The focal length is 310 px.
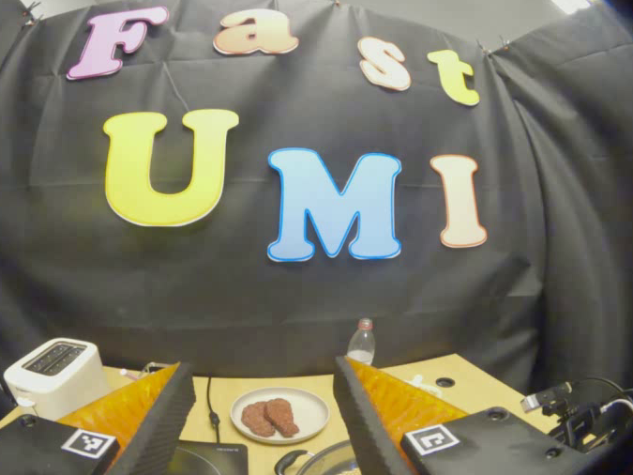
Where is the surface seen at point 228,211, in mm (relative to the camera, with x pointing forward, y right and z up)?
(674, -204, 68)

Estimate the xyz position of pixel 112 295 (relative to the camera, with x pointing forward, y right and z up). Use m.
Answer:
(0.616, -0.506, -0.173)

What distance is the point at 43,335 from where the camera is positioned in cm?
54.6

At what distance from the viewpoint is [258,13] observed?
703 mm

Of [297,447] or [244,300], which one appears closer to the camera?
[297,447]

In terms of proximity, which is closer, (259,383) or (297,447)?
(297,447)

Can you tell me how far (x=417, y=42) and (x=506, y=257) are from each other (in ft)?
3.006

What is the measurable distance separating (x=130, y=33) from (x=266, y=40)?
0.467m

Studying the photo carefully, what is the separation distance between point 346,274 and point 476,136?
69.3cm

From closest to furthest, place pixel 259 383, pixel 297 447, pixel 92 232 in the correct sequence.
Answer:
1. pixel 297 447
2. pixel 92 232
3. pixel 259 383

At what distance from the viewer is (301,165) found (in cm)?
71.2

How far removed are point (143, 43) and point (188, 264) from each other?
2.568 ft

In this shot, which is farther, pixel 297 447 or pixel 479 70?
pixel 479 70

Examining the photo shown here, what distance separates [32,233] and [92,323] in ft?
1.081

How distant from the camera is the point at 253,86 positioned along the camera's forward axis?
0.697 metres

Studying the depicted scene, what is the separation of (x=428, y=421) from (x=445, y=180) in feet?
2.804

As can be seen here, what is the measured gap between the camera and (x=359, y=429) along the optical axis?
91 mm

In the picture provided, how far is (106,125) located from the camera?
57.5cm

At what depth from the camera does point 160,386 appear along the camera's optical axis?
10.8cm

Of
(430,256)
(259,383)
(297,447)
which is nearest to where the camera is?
(297,447)

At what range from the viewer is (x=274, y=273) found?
72.1cm

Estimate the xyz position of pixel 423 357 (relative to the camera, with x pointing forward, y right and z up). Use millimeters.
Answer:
(845, 358, -422)

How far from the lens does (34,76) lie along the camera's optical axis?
1.596 ft
